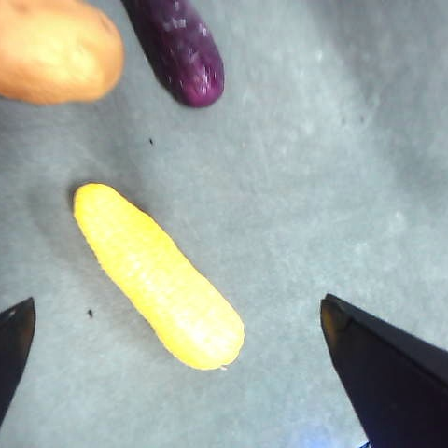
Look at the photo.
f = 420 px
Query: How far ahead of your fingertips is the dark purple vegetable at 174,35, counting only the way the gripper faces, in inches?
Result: 7.2 in along the approach axis.
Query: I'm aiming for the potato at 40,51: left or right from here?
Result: From what I can see, left.
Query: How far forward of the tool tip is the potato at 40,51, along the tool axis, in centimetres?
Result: Roughly 11.7 cm.
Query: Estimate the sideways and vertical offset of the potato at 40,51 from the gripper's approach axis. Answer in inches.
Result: Move 2.8 in left and 3.1 in up.
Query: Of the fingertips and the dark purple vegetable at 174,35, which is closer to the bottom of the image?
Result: The fingertips are closer to the bottom edge than the dark purple vegetable at 174,35.
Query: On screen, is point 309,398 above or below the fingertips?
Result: Point 309,398 appears below the fingertips in the shot.
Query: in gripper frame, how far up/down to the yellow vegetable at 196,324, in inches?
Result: It's 2.4 in down in the gripper's frame.
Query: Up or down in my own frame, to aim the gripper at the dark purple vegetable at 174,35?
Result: Move up.
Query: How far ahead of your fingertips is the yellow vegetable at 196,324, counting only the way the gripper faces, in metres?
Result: I'd say 0.084 m.
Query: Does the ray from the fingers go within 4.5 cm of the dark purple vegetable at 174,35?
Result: no
